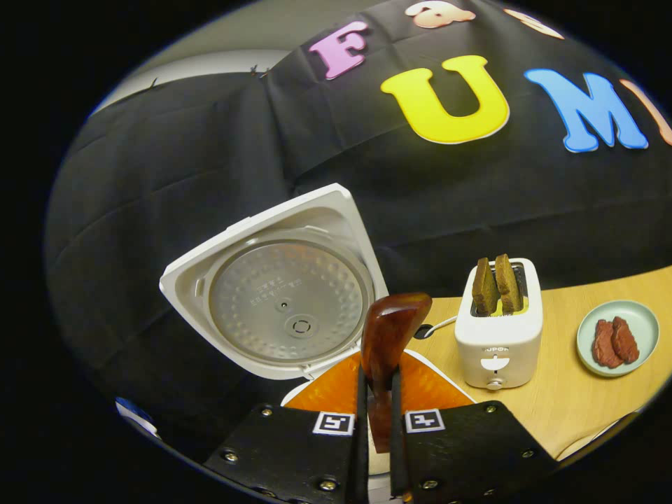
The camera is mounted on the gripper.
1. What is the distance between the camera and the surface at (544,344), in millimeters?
249 mm
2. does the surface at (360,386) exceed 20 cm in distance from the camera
No
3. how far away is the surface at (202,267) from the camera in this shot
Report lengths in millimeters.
196 mm
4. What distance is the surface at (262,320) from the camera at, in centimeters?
24 cm
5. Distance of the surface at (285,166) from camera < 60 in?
Yes
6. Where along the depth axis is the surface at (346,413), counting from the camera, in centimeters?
7 cm
